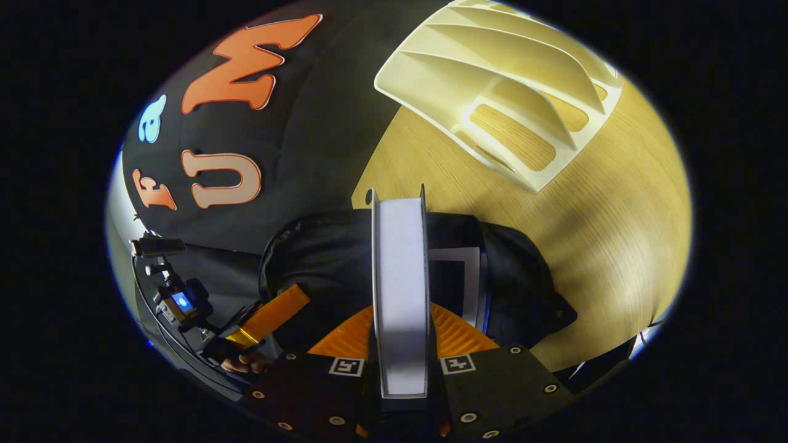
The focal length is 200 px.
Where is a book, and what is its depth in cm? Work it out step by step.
Location: (401, 277)
Edge pixels: (372, 300), (430, 296)
Size in pixels = √((430 − 372)² + (300 − 296)²) = 58 px
Real size ≈ 3.6 cm
Distance from the camera = focal length × real size ÷ size in pixels = 200 × 3.6 ÷ 58 = 12.4 cm
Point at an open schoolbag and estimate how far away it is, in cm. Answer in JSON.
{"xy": [518, 282], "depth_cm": 19.3}
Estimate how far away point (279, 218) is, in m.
0.754
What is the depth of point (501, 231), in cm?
22.6
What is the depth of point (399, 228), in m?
0.129
